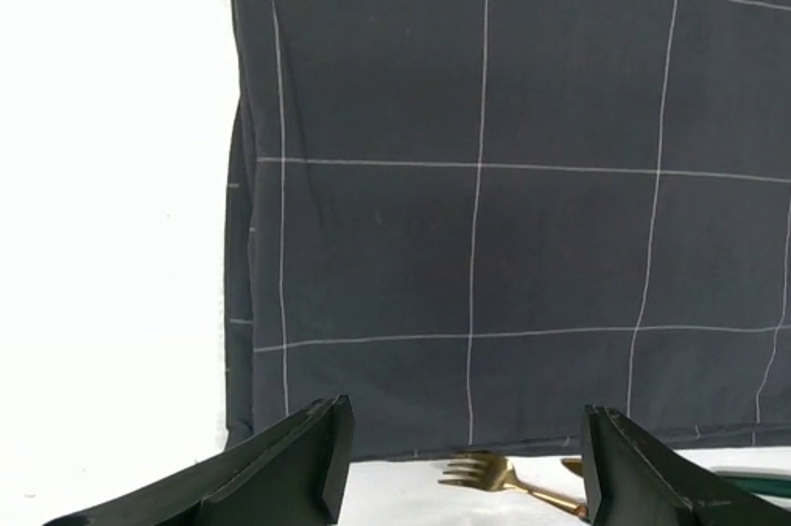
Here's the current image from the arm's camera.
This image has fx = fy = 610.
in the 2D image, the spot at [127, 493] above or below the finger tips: below
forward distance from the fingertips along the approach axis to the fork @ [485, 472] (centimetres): 9.2
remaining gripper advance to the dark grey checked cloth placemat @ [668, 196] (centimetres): 19.6
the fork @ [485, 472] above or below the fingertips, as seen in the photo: below
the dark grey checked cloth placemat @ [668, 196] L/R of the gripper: right
